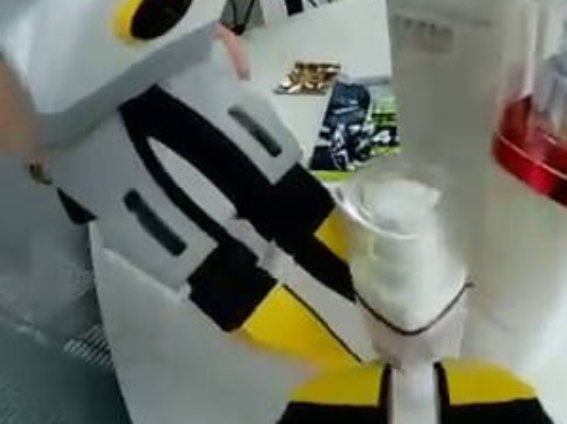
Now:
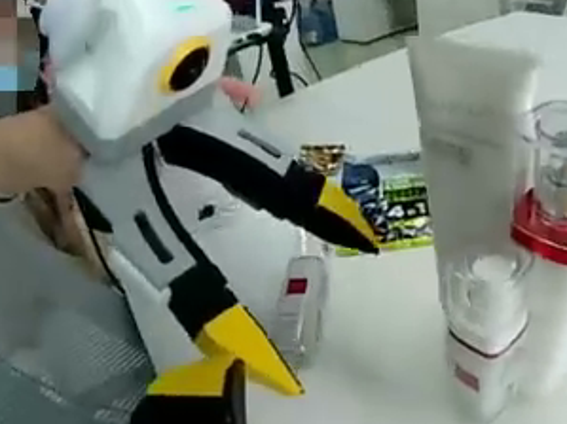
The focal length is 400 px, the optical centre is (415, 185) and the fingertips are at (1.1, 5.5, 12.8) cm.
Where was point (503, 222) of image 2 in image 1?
[485, 133]
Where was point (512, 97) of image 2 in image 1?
out of view
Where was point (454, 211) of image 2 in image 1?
[420, 116]
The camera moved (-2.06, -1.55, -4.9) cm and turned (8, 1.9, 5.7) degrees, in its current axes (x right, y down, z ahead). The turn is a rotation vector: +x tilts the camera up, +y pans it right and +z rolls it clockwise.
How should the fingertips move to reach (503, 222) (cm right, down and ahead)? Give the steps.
In image 1: (485, 133)
Lens distortion: small
Without the rotation = (485, 133) rotated by (-8, -1.9, -5.7) degrees = (468, 183)
Parallax in y = 183 − 222 = -39 px
Pixels from centre = 183 − 185 = -2 px
Depth = (focal length × move down − pixels from centre × move ahead) / parallax = (400 × (-1.55) − (-2) × (-4.9)) / (-39) = (-620 − 9.8) / (-39) = -629.8 / (-39) = 16.1 cm
Right of the camera = (x − centre x) × depth / focal length = (503 − 415) × 16.1 / 400 = 3.5 cm
Down from the camera = (y − centre y) × depth / focal length = (222 − 185) × 16.1 / 400 = 1.5 cm
Offset = (right, down, depth) − fingertips = (3.5, 1.5, 16.1) − (1.1, 5.5, 12.8) = (2.4, -4.0, 3.3) cm
Between the fingers? no
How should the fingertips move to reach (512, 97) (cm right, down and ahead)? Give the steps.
In image 1: out of view, so can't triangulate
Depth by eye ≈ 14.3 cm
Right of the camera ≈ 3.6 cm
Down from the camera ≈ -3.3 cm
Offset = (right, down, depth) − fingertips = (3.6, -3.3, 14.3) − (1.1, 5.5, 12.8) = (2.5, -8.8, 1.5) cm
Between the fingers? no
